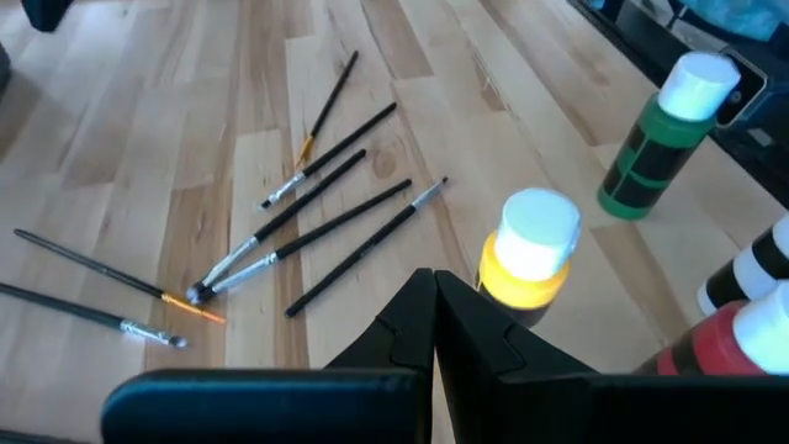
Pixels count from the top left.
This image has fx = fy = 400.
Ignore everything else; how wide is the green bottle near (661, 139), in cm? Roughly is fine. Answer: approximately 3 centimetres
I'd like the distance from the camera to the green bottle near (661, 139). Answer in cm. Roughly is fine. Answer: approximately 21 centimetres
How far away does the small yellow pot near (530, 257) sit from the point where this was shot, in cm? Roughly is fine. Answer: approximately 14 centimetres
